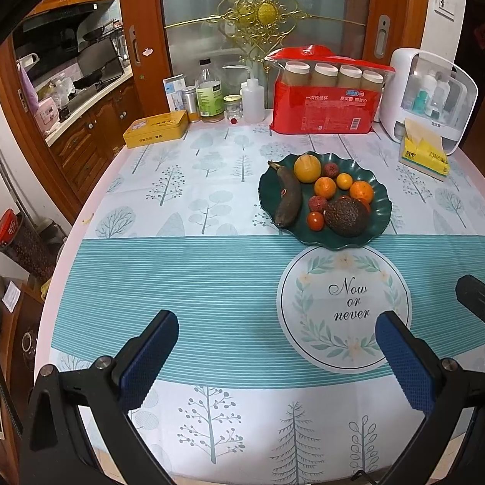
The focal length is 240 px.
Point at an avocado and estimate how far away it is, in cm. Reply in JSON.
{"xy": [347, 216], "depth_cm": 33.3}
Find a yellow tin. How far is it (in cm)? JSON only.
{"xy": [155, 128], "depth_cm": 52.9}
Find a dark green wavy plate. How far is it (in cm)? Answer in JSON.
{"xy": [381, 212], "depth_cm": 38.6}
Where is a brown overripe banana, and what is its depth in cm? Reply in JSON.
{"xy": [289, 200], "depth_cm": 37.2}
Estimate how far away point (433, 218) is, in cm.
41.1
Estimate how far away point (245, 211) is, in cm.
40.8
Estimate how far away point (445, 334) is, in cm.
27.8
